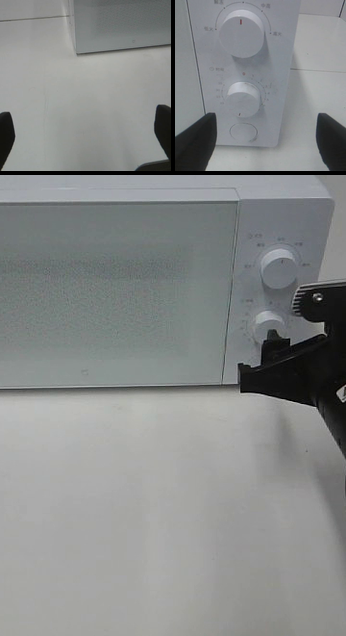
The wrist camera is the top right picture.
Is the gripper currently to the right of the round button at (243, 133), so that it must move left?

yes

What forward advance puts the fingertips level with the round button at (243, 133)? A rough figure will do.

9 cm

